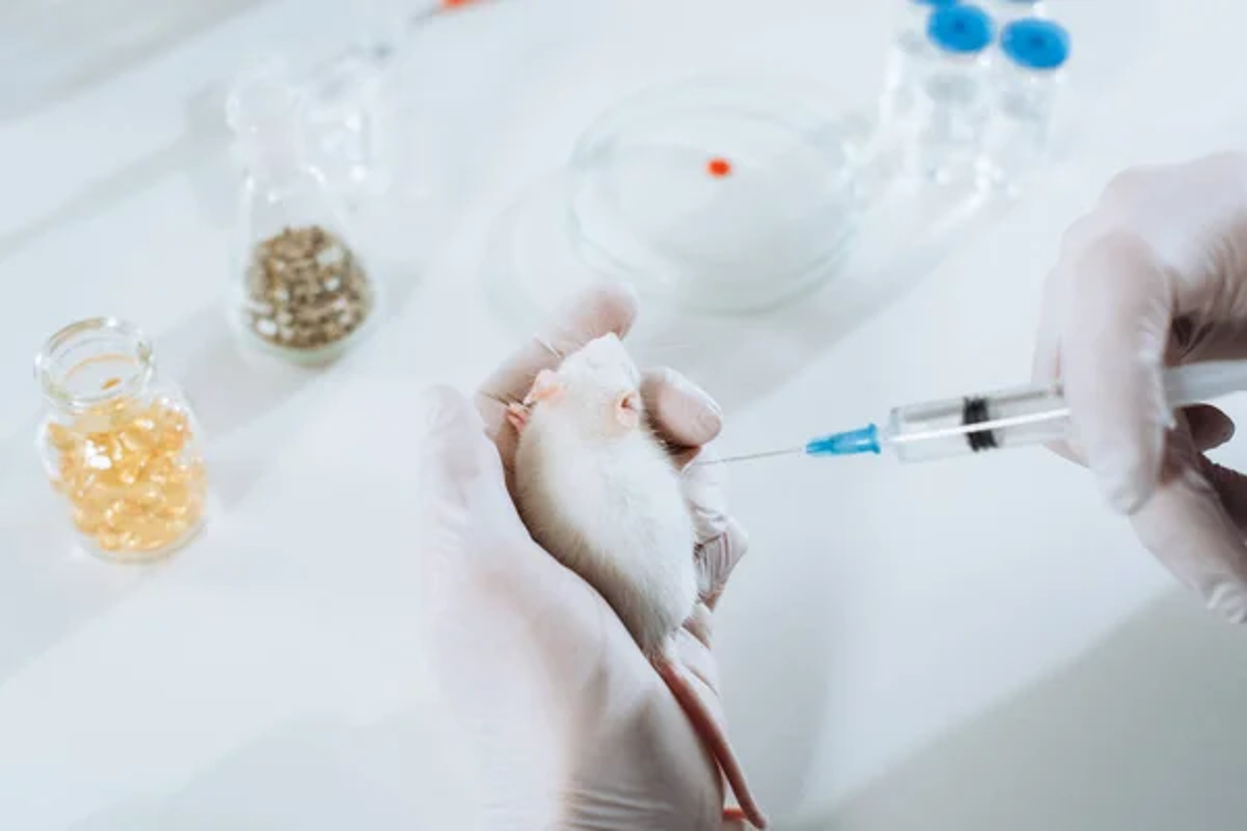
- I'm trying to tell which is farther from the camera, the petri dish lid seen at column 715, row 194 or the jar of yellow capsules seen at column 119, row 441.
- The petri dish lid, I'd say.
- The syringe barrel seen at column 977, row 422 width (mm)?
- Roughly 14 mm.
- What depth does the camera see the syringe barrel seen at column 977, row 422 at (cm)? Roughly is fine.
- That's 49 cm.
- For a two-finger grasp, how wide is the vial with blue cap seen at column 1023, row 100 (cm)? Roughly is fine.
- roughly 2 cm
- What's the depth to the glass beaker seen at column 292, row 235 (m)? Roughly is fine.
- 0.59 m.
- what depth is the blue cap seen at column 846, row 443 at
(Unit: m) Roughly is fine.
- The depth is 0.50 m.
